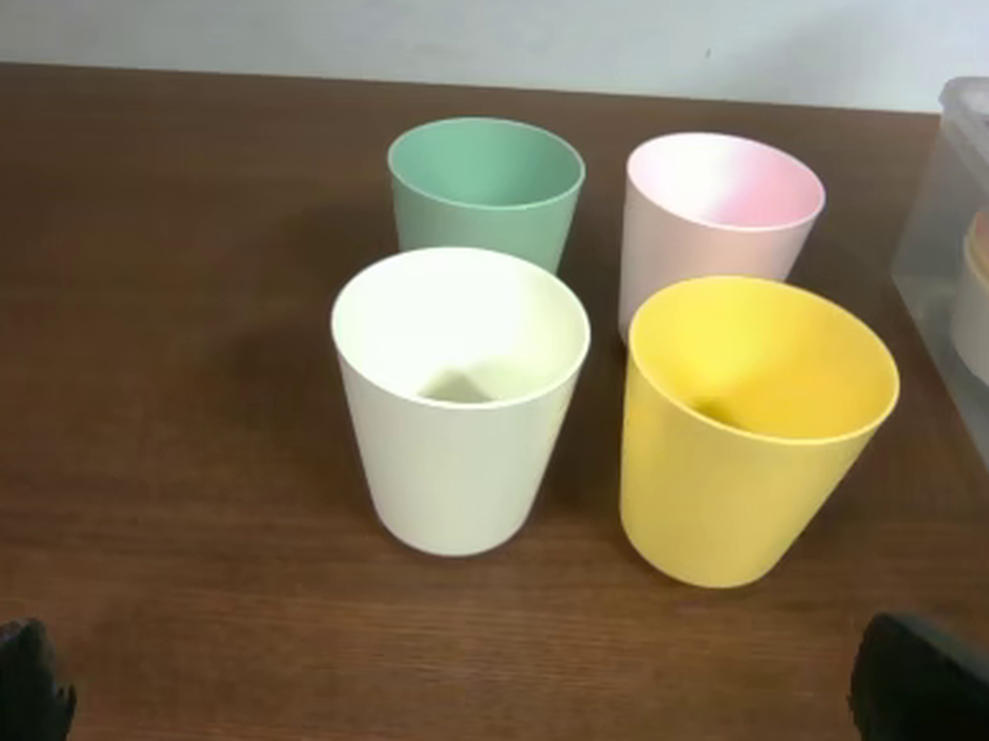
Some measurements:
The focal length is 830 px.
> To the gripper's fingertips, which is closer: the yellow plastic cup at <762, 374> or the green cup at <484, 172>?
the yellow plastic cup
> Which is it in the photo: is the green cup at <484, 172> to the left or to the right of the pink plastic cup at <724, 198>?
left
> Moving the gripper 200 mm ahead, are its fingertips carried past the pink plastic cup at <724, 198>? Return a boolean.
false
> which way does the pink plastic cup at <724, 198> move in the image to get to the yellow plastic cup at <762, 374>, up or down?
down
